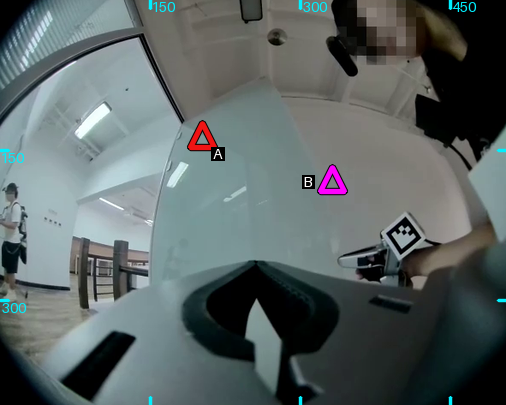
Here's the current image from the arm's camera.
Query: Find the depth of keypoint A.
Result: 81 cm
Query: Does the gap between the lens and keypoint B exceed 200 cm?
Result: no
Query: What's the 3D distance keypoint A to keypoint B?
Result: 111 cm
